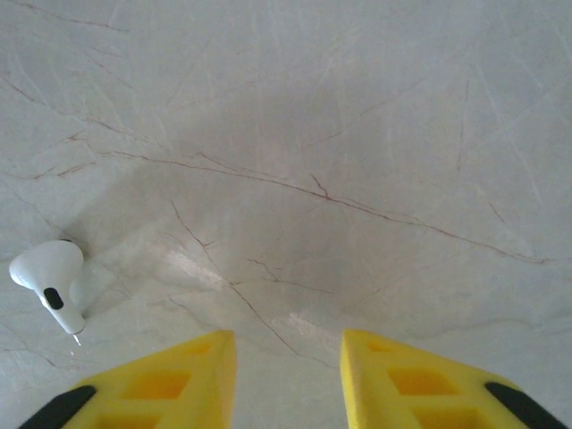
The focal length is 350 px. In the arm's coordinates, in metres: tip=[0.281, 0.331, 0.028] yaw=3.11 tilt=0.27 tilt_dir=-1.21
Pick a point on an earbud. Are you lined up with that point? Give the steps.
Earbud: pixel (46, 270)
Spot straight below the gripper: (292, 320)
Offset right in the picture ≈ -0.073 m
Offset up in the picture ≈ 0.018 m
Picture right, in the arm's axes = (cos(yaw), sin(yaw)) = (cos(3.11), sin(3.11)) = (-1.000, 0.032)
Picture up, in the arm's axes = (-sin(yaw), cos(yaw)) = (-0.032, -1.000)
Move = offset right × picture right + offset up × picture up = -0.073 × (-1.000, 0.032) + 0.018 × (-0.032, -1.000) = (0.072, -0.020) m
Goal = tip + move = (0.281, 0.331) + (0.072, -0.020) = (0.353, 0.311) m
Length of the move = √(0.072² + (-0.020)²) = 0.075 m
Lined up (within 0.02 m)? 0.075 ≥ 0.02, so no
